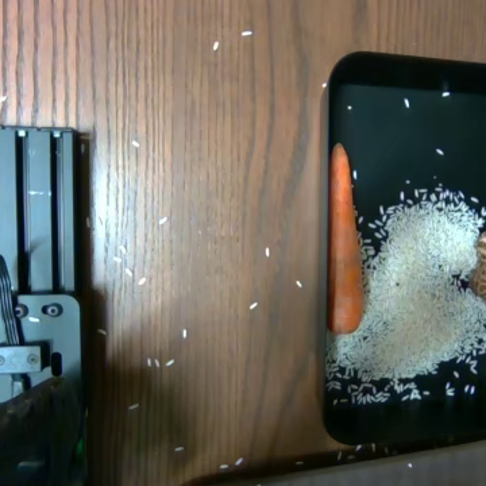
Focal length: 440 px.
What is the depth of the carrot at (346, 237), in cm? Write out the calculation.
Real size ≈ 12.5 cm
Opposite edges: (345, 332), (347, 157)
Size in pixels = √((347 - 345)² + (332 - 157)²) = 175 px
Depth = focal length · real size / size in pixels = 440 · 12.5 / 175 = 31.4 cm
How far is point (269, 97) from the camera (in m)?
0.315
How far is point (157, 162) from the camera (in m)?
0.302
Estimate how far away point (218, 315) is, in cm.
32.0
